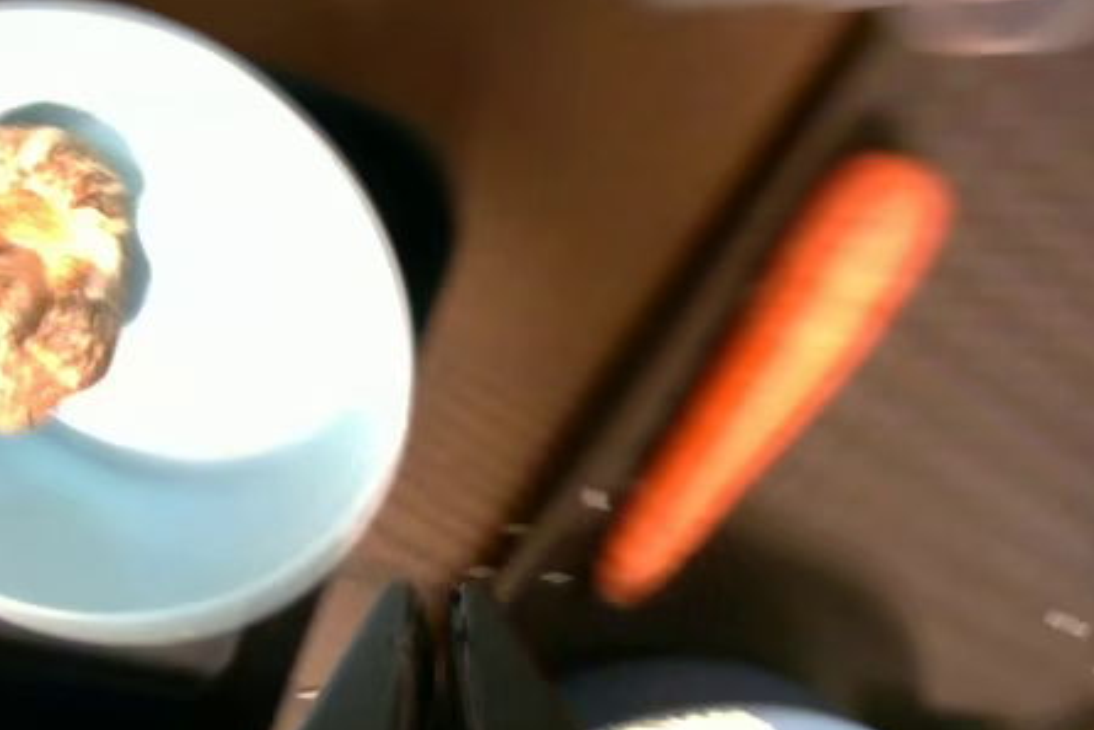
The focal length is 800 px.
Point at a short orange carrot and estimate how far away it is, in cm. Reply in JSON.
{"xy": [864, 239], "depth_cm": 19.2}
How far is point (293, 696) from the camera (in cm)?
23.9
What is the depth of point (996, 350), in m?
0.24
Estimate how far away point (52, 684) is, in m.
0.22
